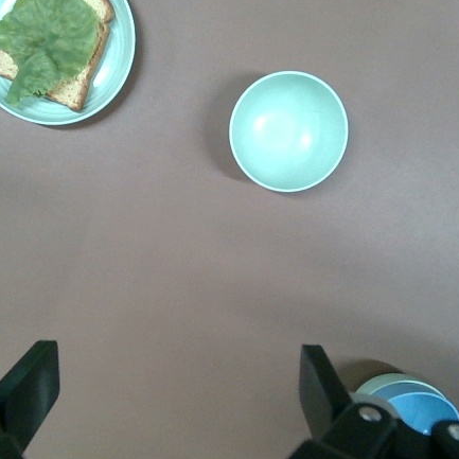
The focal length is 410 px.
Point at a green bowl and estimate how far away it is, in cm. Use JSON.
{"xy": [288, 131], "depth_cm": 50.6}
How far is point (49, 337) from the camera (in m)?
0.548
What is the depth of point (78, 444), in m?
0.569
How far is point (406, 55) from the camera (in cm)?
50.7
